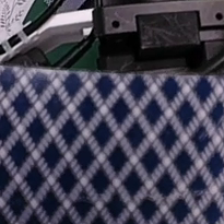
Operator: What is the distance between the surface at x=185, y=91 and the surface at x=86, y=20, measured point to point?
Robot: approx. 14.8 cm
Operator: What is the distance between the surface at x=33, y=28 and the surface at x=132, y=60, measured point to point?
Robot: approx. 5.4 cm
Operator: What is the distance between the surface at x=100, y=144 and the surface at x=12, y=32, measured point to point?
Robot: approx. 44.9 cm
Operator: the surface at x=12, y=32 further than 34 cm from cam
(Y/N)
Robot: Y
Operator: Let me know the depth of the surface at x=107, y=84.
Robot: approx. 4.3 cm
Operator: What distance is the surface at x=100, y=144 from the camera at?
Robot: approx. 4.3 cm
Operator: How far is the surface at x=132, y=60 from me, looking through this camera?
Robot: approx. 17.5 cm
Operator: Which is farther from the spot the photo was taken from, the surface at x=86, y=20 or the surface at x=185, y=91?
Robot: the surface at x=86, y=20
